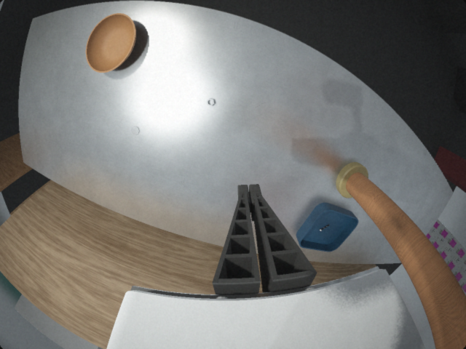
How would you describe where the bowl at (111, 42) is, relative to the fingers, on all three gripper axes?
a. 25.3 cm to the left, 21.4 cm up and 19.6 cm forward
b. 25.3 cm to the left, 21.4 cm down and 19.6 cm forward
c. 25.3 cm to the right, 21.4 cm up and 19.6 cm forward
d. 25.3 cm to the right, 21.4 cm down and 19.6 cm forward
a
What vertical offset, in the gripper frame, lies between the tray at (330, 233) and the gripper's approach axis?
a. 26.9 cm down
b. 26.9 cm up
a
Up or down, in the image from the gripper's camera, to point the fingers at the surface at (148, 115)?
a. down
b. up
b
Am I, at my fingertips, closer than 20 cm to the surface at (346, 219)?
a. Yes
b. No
b
